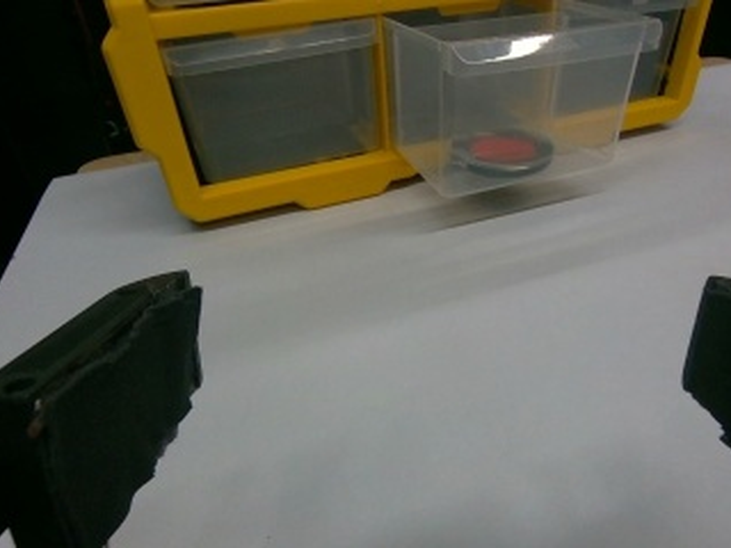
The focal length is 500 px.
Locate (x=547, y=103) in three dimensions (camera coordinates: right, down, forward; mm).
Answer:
(95, -89, 252)

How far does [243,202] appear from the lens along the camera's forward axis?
308 mm

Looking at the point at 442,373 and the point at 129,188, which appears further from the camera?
the point at 129,188

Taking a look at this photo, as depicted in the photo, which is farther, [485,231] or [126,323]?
[485,231]

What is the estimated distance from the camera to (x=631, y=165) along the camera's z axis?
340 mm

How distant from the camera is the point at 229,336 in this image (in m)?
0.229

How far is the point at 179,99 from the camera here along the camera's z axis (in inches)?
10.99

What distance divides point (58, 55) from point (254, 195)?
1.038m

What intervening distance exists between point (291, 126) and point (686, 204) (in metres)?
0.246

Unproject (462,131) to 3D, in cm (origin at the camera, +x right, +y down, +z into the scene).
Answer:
(4.9, -7.2, 24.9)

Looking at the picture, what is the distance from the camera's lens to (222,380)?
0.680ft

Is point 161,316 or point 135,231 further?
point 135,231

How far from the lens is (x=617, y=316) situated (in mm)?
215

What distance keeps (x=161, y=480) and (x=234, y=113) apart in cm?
20.4

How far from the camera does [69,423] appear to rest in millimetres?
60

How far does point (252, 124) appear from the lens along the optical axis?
299 mm

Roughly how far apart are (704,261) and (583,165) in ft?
0.281
